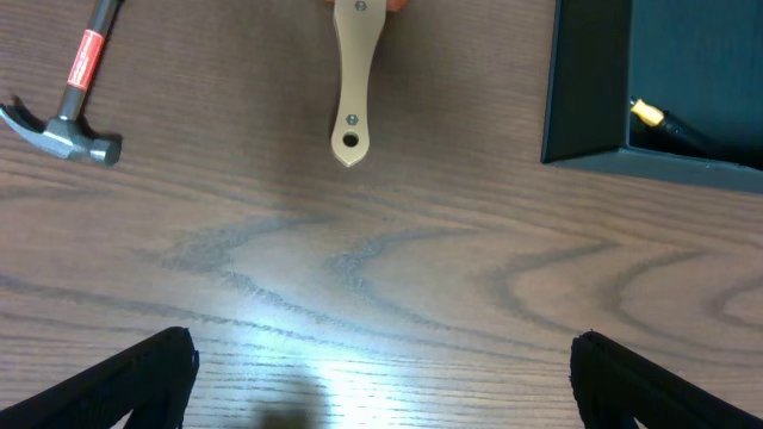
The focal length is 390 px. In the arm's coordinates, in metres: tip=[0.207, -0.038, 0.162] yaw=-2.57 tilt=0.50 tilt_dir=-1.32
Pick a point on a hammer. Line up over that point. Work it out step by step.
Hammer: at (62, 138)
Spot straight below the gripper: (339, 268)
Offset right in the picture ~ -0.166 m
Offset up in the picture ~ 0.079 m
Picture right, in the arm's axes = (cos(yaw), sin(yaw)) = (cos(-2.57), sin(-2.57)) = (-0.841, -0.541)
Picture up, in the arm's axes = (-sin(yaw), cos(yaw)) = (0.541, -0.841)
Move = offset right * picture right + offset up * picture up = -0.166 * (-0.841, -0.541) + 0.079 * (0.541, -0.841) = (0.182, 0.023) m
Target = tip + move = (0.207, -0.038) + (0.182, 0.023) = (0.389, -0.015) m
Distance to move = sqrt(0.182**2 + 0.023**2) = 0.183 m
Lined up before the move (within 0.02 m)? 0.183 >= 0.02, so no
